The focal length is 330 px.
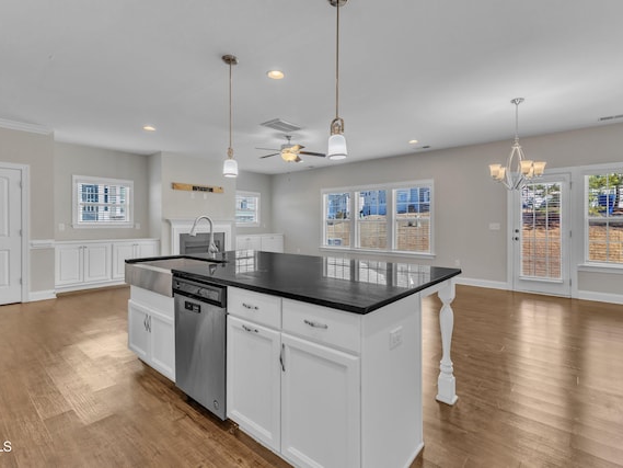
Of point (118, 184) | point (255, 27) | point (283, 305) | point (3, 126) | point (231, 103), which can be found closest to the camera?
point (283, 305)

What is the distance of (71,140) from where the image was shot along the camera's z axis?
6.13m

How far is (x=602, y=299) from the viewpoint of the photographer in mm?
4809

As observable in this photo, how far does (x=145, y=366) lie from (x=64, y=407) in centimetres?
65

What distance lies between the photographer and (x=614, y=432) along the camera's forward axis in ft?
6.02

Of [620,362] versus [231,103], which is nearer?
[620,362]

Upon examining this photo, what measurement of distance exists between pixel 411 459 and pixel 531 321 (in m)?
3.13

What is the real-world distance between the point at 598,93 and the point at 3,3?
5512mm

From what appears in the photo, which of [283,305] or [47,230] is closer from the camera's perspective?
[283,305]

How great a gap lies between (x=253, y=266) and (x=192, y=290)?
0.46 m

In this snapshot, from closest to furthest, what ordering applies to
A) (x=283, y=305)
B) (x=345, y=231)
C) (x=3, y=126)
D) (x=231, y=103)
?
1. (x=283, y=305)
2. (x=231, y=103)
3. (x=3, y=126)
4. (x=345, y=231)

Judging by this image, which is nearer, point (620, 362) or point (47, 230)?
point (620, 362)

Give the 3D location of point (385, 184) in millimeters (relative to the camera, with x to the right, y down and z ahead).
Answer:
(1706, -1120, 7409)

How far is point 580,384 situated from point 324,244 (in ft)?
21.7

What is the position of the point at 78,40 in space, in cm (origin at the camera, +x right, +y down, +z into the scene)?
(-189, -158, 277)

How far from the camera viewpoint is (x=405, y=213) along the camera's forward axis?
23.5 feet

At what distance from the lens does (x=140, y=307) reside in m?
2.72

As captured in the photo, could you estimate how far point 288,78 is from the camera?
3401 millimetres

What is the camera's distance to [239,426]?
1.97 meters

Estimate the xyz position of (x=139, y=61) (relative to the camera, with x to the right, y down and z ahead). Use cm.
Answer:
(-158, -159, 312)

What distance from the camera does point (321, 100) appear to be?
3983mm

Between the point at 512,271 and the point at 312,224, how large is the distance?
195 inches

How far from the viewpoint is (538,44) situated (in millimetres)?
2657
